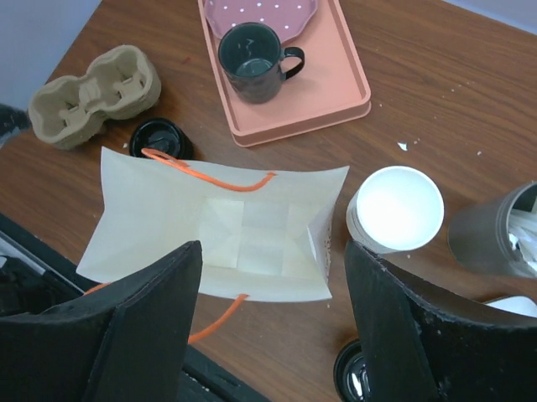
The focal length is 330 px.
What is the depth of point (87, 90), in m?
0.53
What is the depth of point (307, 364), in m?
0.48
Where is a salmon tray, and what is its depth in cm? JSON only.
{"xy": [331, 88], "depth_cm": 53.6}
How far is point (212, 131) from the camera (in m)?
0.56
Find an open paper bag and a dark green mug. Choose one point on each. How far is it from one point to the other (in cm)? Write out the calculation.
Open paper bag: pixel (218, 226), depth ≈ 53.5 cm
Dark green mug: pixel (250, 60), depth ≈ 52.5 cm
Difference in the image plane ≈ 27.1 cm
Depth difference = 53.5 - 52.5 = 1.0 cm
Straight-line distance = √(difference in the image plane² + depth difference²) = √(27.1² + 1.0²) = 27.1 cm
